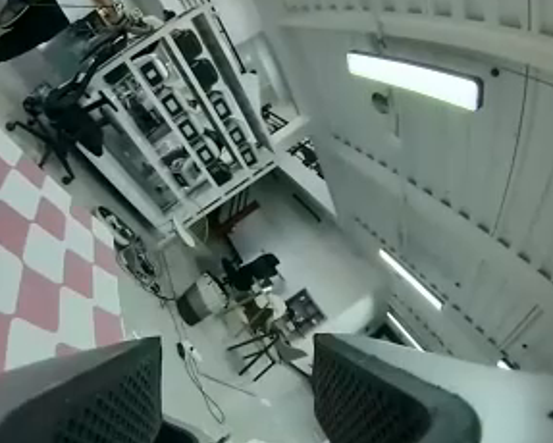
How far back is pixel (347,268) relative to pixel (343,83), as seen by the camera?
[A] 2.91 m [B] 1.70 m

B

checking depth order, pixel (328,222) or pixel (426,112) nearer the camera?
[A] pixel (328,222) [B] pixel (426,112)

B

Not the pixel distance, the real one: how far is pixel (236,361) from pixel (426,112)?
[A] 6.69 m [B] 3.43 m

B

